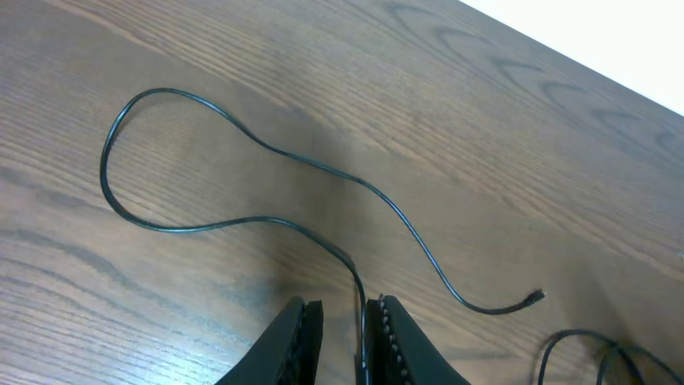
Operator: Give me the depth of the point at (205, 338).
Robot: ~31.7cm
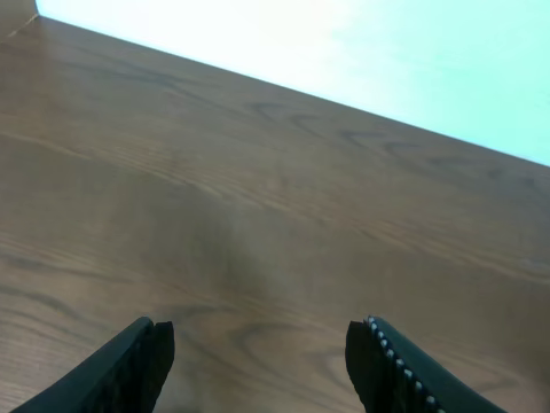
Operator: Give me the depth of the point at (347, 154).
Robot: ~74.9cm
